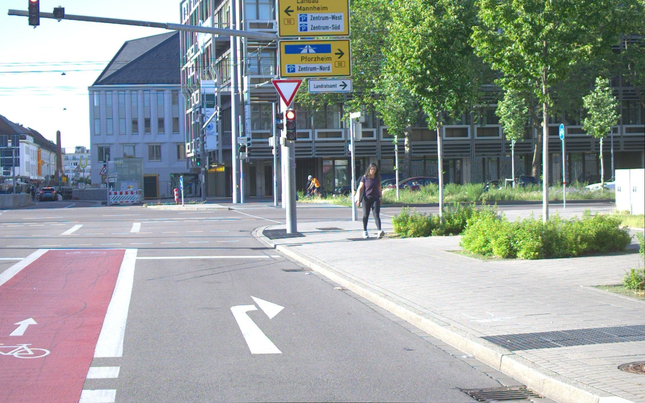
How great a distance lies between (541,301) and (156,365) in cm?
527

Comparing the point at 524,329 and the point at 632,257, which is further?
the point at 632,257

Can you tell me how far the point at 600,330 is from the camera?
10621 mm

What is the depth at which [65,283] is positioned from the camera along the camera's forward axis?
17.0 m

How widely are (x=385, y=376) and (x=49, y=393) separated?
2587mm

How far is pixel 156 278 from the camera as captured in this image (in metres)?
18.1

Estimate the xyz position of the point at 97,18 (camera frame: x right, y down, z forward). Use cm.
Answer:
(-557, -445, 2880)

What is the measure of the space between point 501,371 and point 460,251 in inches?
477

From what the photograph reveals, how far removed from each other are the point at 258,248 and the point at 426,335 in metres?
14.1

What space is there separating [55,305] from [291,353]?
497cm

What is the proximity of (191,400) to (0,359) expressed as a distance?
2598 mm

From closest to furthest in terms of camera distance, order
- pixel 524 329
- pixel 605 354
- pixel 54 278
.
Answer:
pixel 605 354 → pixel 524 329 → pixel 54 278

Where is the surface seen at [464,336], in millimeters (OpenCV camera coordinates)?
(1327, 1273, 10615)

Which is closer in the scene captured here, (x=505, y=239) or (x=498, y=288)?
(x=498, y=288)

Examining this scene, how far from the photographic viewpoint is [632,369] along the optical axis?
8.51 meters

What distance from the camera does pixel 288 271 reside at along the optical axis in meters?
19.5

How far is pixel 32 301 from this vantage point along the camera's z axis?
14.6 m

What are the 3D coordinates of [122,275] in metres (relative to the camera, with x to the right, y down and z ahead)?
(-3.18, 1.25, 18.47)

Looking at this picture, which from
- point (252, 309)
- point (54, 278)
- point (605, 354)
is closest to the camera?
point (605, 354)

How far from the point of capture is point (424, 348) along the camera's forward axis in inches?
422

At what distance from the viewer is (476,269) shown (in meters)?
17.3

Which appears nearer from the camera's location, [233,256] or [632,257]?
[632,257]

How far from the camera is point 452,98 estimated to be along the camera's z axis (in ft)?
87.9
